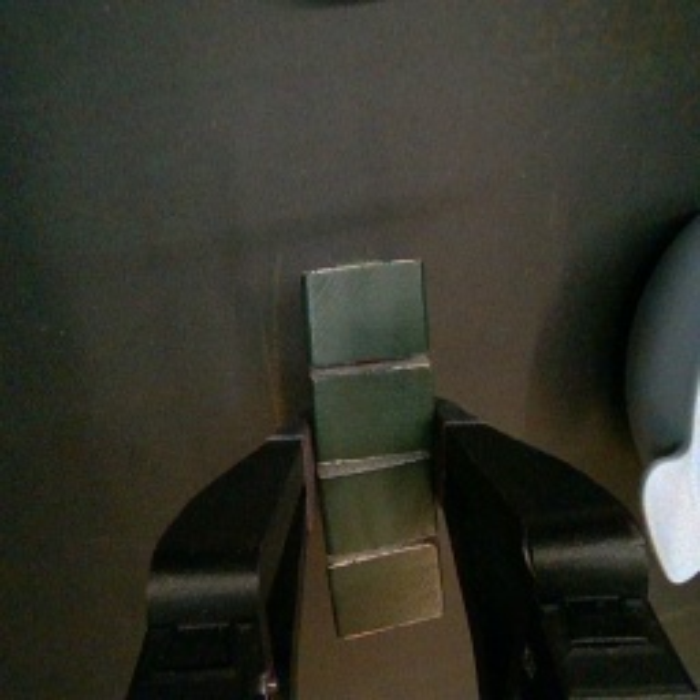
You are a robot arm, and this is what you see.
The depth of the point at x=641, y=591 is 7.2 centimeters.
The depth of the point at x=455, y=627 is 19.7 centimeters.
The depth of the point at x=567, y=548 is 7.2 centimeters.
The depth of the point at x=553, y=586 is 7.1 centimeters.
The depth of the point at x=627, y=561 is 7.2 centimeters.
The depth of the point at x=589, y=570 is 7.2 centimeters.
